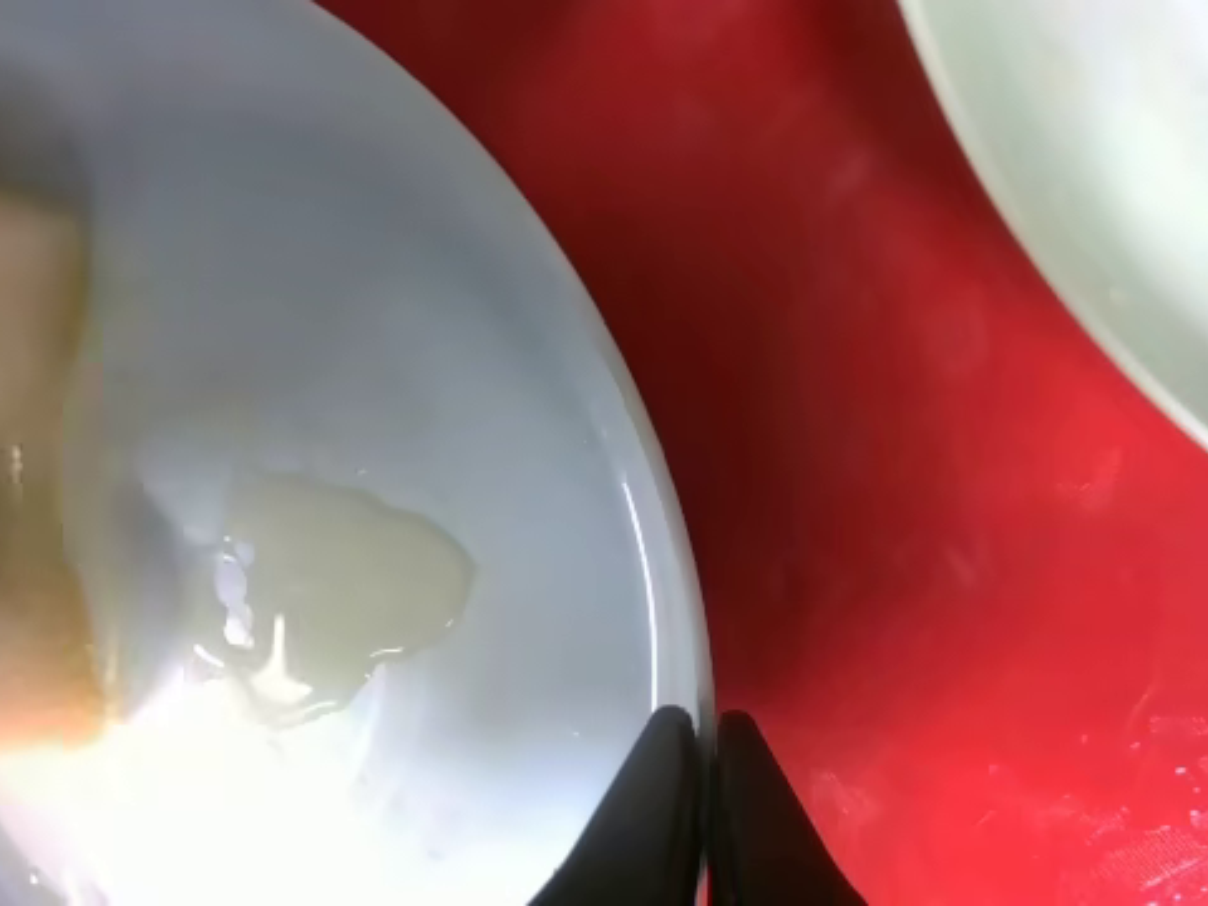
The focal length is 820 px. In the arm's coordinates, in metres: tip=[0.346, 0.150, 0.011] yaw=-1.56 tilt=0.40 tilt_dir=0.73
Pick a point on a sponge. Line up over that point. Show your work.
Sponge: at (6, 690)
Going straight down, the gripper lands at: (734, 687)
Gap right in the picture ~ -0.122 m
Gap up in the picture ~ -0.011 m
Picture right, in the arm's axes = (cos(yaw), sin(yaw)) = (cos(-1.56), sin(-1.56)) = (0.011, -1.000)
Picture up, in the arm's axes = (-sin(yaw), cos(yaw)) = (1.000, 0.011)
Move = gap right * picture right + gap up * picture up = -0.122 * (0.011, -1.000) + (-0.011) * (1.000, 0.011) = (-0.012, 0.122) m
Target = tip + move = (0.346, 0.150) + (-0.012, 0.122) = (0.334, 0.272) m
Length of the move = sqrt((-0.012)**2 + 0.122**2) = 0.123 m
Lined up already (within 0.02 m)? 0.123 >= 0.02, so no
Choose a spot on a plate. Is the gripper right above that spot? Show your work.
Plate: at (358, 341)
Going straight down, the gripper lands at: (734, 687)
Gap right in the picture ~ -0.052 m
Gap up in the picture ~ 0.048 m
Picture right, in the arm's axes = (cos(yaw), sin(yaw)) = (cos(-1.56), sin(-1.56)) = (0.011, -1.000)
Picture up, in the arm's axes = (-sin(yaw), cos(yaw)) = (1.000, 0.011)
Move = gap right * picture right + gap up * picture up = -0.052 * (0.011, -1.000) + 0.048 * (1.000, 0.011) = (0.047, 0.053) m
Target = tip + move = (0.346, 0.150) + (0.047, 0.053) = (0.393, 0.203) m
Length of the move = sqrt(0.047**2 + 0.053**2) = 0.071 m
Lined up (within 0.02 m)? 0.071 >= 0.02, so no
